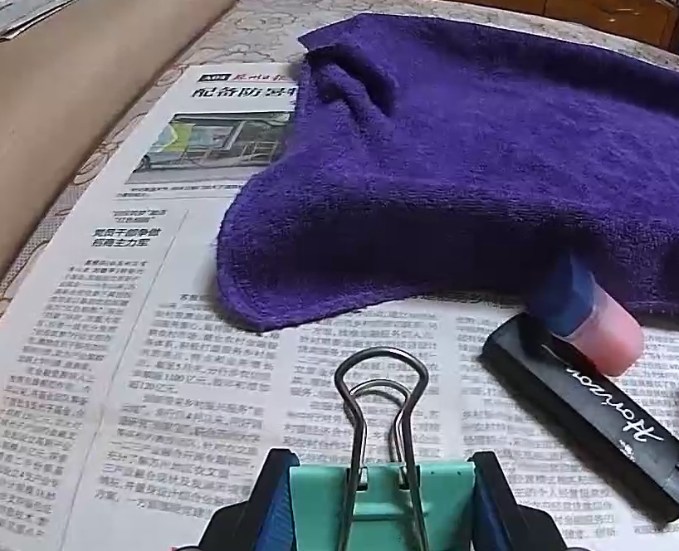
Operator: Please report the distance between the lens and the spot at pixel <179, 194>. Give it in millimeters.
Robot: 214
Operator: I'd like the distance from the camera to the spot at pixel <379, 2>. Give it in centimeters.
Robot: 46.9
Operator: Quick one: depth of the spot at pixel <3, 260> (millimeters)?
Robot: 181
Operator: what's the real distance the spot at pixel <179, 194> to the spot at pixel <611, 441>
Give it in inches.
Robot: 7.5
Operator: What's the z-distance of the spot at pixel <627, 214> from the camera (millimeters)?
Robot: 150
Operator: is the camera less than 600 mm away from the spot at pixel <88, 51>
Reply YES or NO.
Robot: YES
